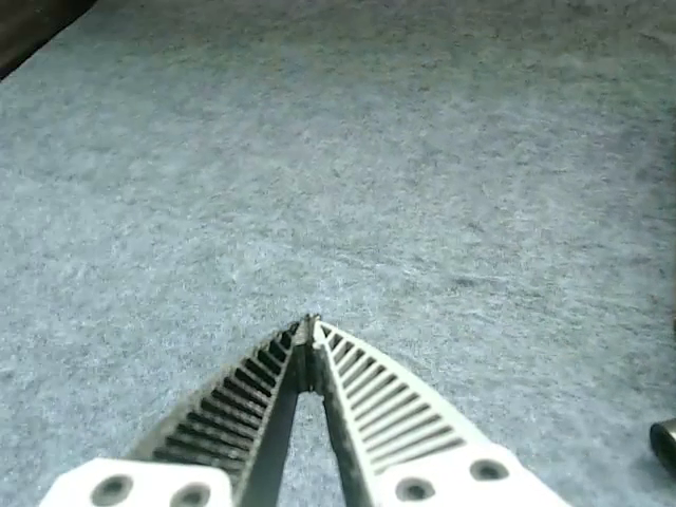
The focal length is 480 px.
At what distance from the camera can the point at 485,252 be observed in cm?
22.9

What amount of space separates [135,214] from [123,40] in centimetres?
22.9

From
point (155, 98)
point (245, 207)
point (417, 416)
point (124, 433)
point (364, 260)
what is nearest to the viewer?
point (417, 416)

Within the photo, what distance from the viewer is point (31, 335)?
242 mm

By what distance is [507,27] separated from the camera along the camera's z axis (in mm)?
341

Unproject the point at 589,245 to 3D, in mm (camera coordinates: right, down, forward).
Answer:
(117, -4, 223)

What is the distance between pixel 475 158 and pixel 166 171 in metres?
0.191

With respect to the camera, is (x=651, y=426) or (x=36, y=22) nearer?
(x=651, y=426)

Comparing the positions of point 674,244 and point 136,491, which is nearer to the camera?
point 136,491

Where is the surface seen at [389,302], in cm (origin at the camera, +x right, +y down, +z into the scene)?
(2.4, 2.2, 22.1)

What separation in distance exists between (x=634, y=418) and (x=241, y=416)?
15.5 centimetres

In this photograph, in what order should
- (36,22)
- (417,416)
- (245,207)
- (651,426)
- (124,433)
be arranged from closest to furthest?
(417,416) < (651,426) < (124,433) < (245,207) < (36,22)

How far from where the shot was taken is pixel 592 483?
0.541 feet

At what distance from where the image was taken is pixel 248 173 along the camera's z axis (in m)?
0.292

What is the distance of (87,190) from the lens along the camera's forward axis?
1.003ft

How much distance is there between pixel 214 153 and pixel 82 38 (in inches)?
9.63

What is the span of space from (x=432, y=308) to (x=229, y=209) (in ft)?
0.432

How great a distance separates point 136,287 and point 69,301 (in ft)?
0.120

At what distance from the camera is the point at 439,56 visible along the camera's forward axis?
1.094 ft

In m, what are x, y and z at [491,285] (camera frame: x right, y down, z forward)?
(0.070, 0.014, 0.218)

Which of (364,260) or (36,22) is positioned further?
(36,22)

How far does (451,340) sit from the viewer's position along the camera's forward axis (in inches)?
8.07

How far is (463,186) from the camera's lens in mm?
258
